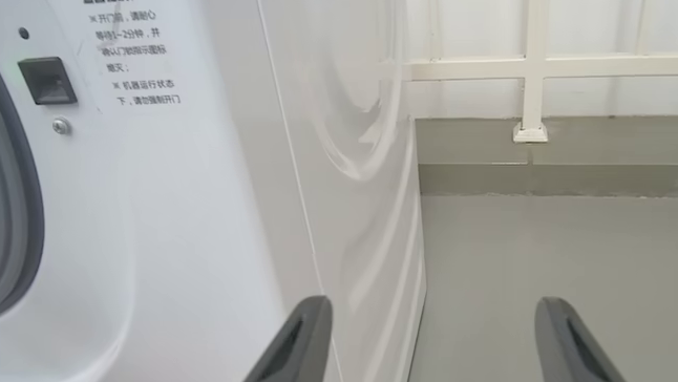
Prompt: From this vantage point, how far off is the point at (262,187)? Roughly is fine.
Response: 0.26 meters

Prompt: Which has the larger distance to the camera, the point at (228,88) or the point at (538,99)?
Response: the point at (538,99)

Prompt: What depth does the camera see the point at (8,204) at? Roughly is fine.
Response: 0.32 meters

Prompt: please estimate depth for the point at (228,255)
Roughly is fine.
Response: 0.27 meters

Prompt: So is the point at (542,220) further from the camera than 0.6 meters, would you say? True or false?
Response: true

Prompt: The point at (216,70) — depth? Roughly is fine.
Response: 0.22 meters

